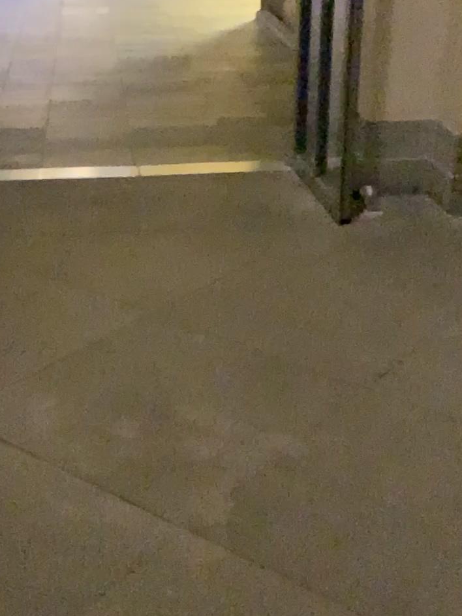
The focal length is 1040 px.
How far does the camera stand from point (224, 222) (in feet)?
14.1

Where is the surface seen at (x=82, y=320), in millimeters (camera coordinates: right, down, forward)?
(-490, 40, 3453)

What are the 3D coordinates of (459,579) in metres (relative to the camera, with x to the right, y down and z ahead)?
(0.49, 0.58, 2.30)

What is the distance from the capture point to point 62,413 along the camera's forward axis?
9.59 feet

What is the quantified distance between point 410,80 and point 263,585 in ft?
8.95

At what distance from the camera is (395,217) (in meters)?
4.34

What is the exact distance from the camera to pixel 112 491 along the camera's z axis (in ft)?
8.52

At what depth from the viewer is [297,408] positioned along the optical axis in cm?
296

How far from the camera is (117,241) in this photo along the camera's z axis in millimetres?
4083

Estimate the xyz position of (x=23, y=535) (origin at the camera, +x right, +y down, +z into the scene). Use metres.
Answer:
(-0.47, 0.52, 2.43)

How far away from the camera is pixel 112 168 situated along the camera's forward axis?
4.92 meters

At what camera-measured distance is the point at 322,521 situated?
2499mm

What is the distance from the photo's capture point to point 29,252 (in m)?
4.00
